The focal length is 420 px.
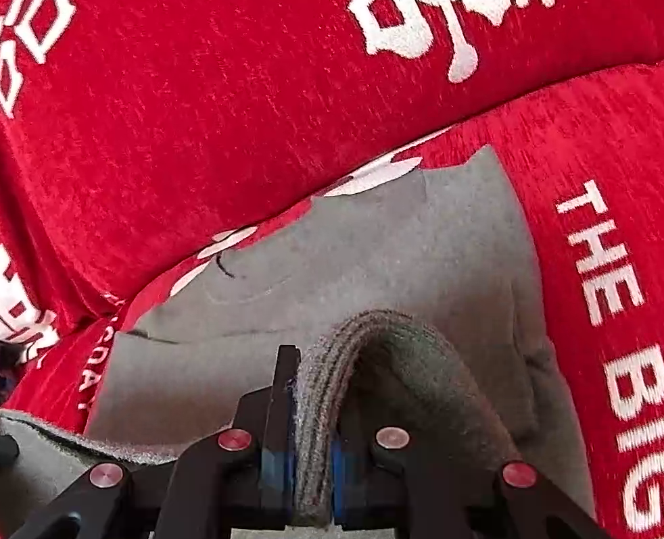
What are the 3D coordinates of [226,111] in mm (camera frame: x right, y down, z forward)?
(-89, -135, 330)

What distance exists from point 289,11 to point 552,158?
0.226 m

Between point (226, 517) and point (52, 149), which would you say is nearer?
point (226, 517)

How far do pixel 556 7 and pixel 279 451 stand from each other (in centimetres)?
34.8

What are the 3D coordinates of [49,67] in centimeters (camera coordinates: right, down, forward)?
(-28.6, -20.5, 31.5)

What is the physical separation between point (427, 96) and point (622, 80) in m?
0.187

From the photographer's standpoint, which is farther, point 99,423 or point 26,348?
point 26,348

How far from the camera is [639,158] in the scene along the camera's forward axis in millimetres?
224

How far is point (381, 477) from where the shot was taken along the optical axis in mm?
75

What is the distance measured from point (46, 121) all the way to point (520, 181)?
465 millimetres

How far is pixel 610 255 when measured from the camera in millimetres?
203

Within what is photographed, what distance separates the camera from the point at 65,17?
0.927ft

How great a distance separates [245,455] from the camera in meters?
0.076

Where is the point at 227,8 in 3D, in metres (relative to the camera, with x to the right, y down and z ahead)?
(-0.080, -0.206, 0.274)

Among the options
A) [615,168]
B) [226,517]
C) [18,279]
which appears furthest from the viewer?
[18,279]

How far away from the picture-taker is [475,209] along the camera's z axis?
0.253 meters

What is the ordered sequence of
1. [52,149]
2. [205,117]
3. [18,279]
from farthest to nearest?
[18,279] > [52,149] > [205,117]

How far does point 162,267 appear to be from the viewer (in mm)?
505

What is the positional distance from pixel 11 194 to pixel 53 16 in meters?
0.286

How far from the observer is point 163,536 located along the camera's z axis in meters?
0.051

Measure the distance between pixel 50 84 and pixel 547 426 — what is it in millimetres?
498

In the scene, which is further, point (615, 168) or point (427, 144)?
point (427, 144)

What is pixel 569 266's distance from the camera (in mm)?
216
